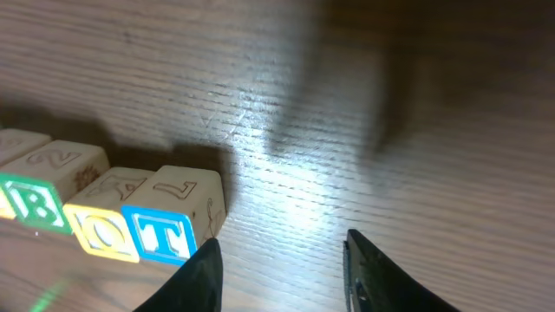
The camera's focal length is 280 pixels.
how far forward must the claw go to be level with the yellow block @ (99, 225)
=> Close to 2.0 centimeters.
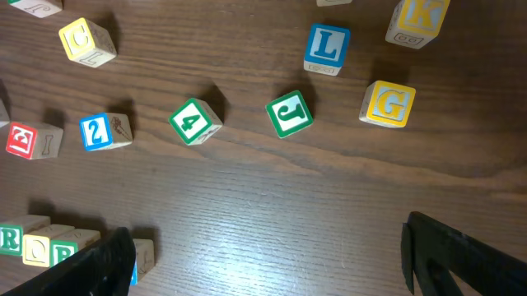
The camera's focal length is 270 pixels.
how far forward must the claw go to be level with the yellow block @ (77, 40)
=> Close to 18.5 centimeters.
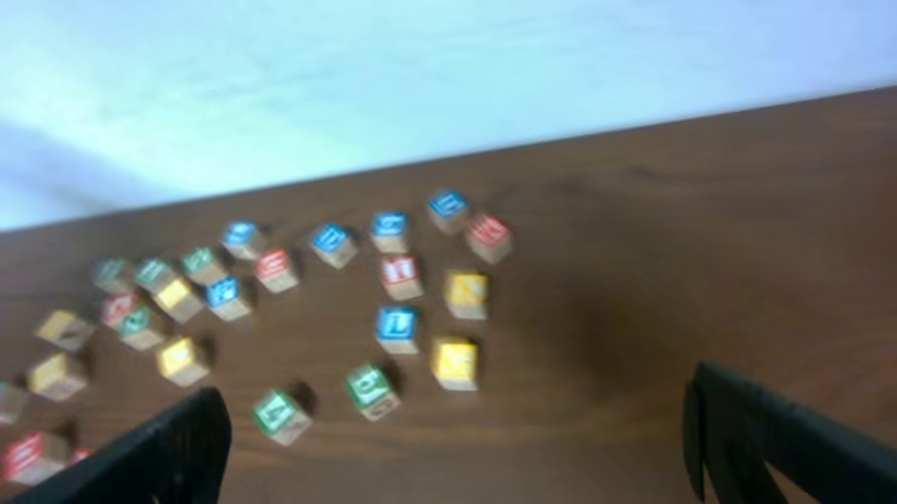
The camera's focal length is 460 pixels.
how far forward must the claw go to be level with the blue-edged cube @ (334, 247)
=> Close to 37.1 centimeters.
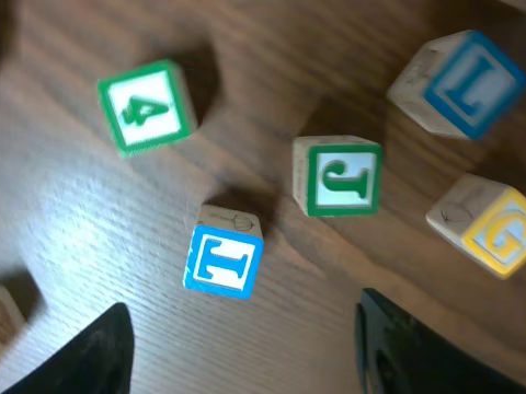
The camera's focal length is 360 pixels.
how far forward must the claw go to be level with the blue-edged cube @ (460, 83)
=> Close to 7.1 centimeters.
